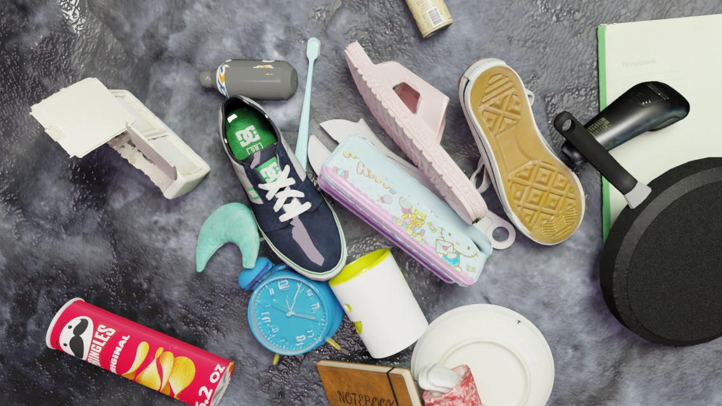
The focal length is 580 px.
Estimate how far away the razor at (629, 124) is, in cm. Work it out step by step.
Edge pixels: (560, 152), (683, 96)
Physical size parallel to the image plane ~ 14.4 cm
Apparent size = sqrt((683 - 560)**2 + (152 - 96)**2) = 135 px
Distance from the camera = focal length * physical size / apparent size = 580 * 14.4 / 135 = 61.9 cm
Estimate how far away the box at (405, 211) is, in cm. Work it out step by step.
Edge pixels: (330, 154), (482, 270)
Physical size parallel to the image plane ~ 22.0 cm
Apparent size = sqrt((482 - 330)**2 + (270 - 154)**2) = 191 px
Distance from the camera = focal length * physical size / apparent size = 580 * 22.0 / 191 = 66.8 cm
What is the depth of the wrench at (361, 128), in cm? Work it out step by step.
Edge pixels: (308, 141), (514, 228)
Physical size parallel to the image plane ~ 27.0 cm
Apparent size = sqrt((514 - 308)**2 + (228 - 141)**2) = 224 px
Distance from the camera = focal length * physical size / apparent size = 580 * 27.0 / 224 = 69.9 cm
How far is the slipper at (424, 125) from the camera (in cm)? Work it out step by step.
Edge pixels: (346, 46), (487, 211)
Physical size parallel to the image plane ~ 24.0 cm
Apparent size = sqrt((487 - 346)**2 + (211 - 46)**2) = 217 px
Distance from the camera = focal length * physical size / apparent size = 580 * 24.0 / 217 = 64.1 cm
